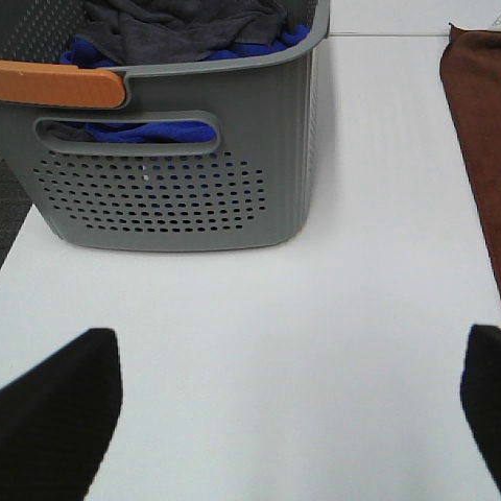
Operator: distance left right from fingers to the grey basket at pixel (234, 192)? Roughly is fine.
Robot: left by 0.04 metres
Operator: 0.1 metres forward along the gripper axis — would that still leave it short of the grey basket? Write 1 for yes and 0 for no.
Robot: 1
